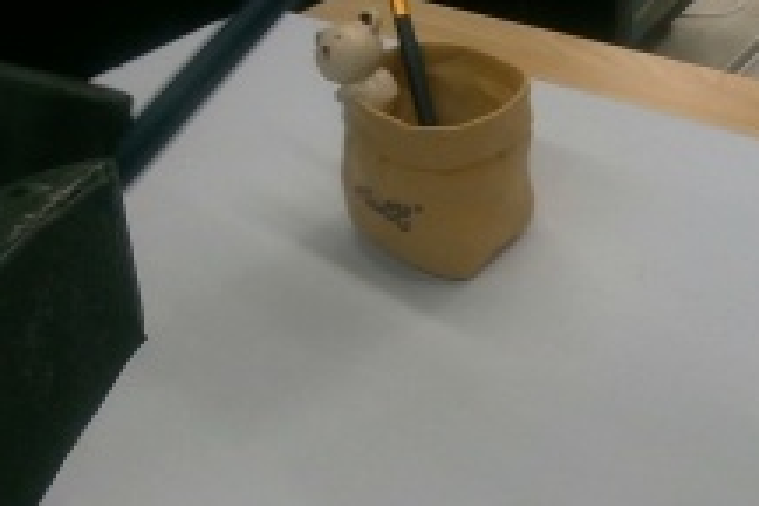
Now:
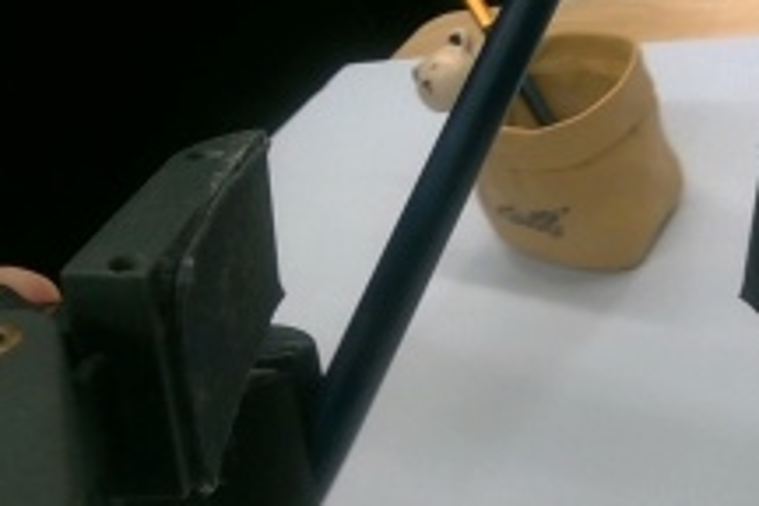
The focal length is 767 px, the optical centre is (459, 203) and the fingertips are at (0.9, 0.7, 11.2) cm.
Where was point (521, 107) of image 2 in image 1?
[408, 102]
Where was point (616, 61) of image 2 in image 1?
[506, 88]
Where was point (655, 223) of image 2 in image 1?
[496, 245]
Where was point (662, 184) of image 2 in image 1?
[513, 212]
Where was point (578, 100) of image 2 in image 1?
[461, 111]
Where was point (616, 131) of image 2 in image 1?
[486, 151]
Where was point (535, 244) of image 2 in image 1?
[382, 231]
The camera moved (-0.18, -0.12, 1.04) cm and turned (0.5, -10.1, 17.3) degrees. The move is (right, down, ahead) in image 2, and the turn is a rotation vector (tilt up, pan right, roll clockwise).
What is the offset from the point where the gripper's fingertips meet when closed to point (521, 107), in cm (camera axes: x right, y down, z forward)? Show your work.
Same point in image 1: (408, 102)
Lens distortion: small
Corrected for the turn = (408, 102) rotated by (-0.5, 10.1, -17.3) degrees = (515, 108)
Disparity in x = 515 − 521 = -6 px, too small to triangulate
Estimated depth ≈ 31.4 cm
Right of the camera = (x − centre x) × depth / focal length = (521 − 459) × 31.4 / 767 = 2.5 cm
Down from the camera = (y − centre y) × depth / focal length = (107 − 203) × 31.4 / 767 = -3.9 cm
Offset = (right, down, depth) − fingertips = (2.5, -3.9, 31.4) − (0.9, 0.7, 11.2) = (1.6, -4.6, 20.2) cm
Between the fingers? no
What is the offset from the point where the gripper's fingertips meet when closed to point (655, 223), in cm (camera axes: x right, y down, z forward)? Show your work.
Same point in image 1: (496, 245)
Lens distortion: small
Corrected for the turn = (496, 245) rotated by (-0.5, 10.1, -17.3) degrees = (644, 219)
Disparity in x = 644 − 655 = -11 px
Pixels from centre = 644 − 459 = 185 px
Depth = (focal length × move right − pixels from centre × move ahead) / disparity = (767 × (-0.18) − 185 × 1.04) / (-11) = (-138.06 − 192.4) / (-11) = -330.46 / (-11) = 30.0 cm
Right of the camera = (x − centre x) × depth / focal length = (655 − 459) × 30.0 / 767 = 7.7 cm
Down from the camera = (y − centre y) × depth / focal length = (223 − 203) × 30.0 / 767 = 0.8 cm
Offset = (right, down, depth) − fingertips = (7.7, 0.8, 30.0) − (0.9, 0.7, 11.2) = (6.8, 0.1, 18.8) cm
Between the fingers? no
